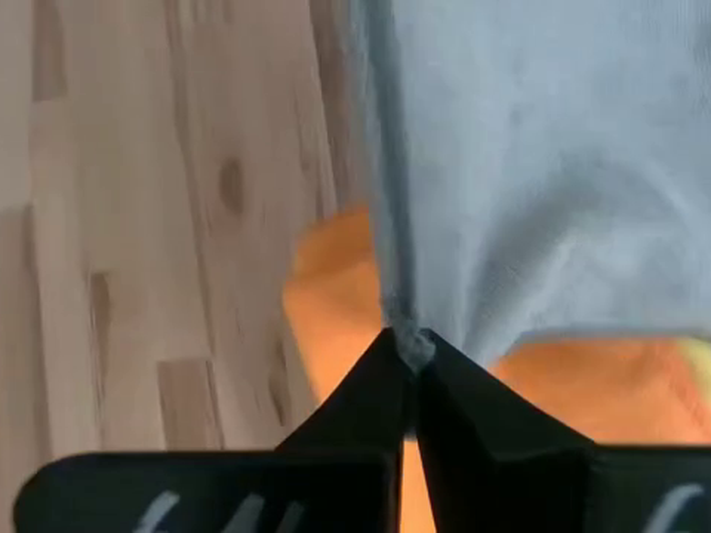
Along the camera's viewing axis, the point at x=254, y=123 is 284 millimetres out.
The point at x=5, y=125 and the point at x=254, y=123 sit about 191 millimetres from each other.
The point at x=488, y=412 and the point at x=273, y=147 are 241 millimetres apart.
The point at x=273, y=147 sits 280 millimetres from the camera.
